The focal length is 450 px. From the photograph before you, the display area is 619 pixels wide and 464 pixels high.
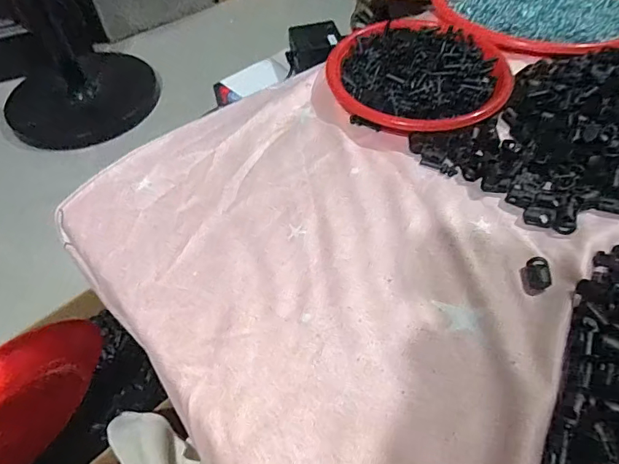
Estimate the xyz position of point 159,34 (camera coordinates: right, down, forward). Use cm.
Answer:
(-47.8, -63.1, 144.0)

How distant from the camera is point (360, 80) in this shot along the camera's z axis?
0.408 m

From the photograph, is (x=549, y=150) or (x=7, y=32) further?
(x=7, y=32)

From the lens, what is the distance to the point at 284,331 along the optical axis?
0.935 ft

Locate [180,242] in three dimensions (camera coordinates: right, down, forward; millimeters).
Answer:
(-94, 7, 330)

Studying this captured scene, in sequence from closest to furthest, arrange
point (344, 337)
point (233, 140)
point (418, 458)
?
point (418, 458) → point (344, 337) → point (233, 140)

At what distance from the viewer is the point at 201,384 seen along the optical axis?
26.5cm

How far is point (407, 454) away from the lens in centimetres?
23.8

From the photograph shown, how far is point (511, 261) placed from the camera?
31.0cm

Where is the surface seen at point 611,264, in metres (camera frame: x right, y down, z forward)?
(0.199, 0.021, 0.297)

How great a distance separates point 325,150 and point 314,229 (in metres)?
0.086

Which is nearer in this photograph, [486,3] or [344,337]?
[344,337]

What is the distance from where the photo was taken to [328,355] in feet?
0.904

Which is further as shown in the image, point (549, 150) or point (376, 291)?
point (549, 150)

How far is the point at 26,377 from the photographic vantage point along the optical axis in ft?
1.416

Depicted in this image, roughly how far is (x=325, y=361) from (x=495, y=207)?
0.177 m

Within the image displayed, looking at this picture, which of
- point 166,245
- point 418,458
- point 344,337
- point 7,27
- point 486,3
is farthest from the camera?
point 7,27

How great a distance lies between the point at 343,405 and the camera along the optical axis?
258mm

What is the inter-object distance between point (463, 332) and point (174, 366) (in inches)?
7.00

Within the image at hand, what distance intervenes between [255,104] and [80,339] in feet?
1.036

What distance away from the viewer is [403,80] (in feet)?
1.304

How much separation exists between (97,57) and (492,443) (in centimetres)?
141.1

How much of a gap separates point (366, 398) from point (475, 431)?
0.060 meters
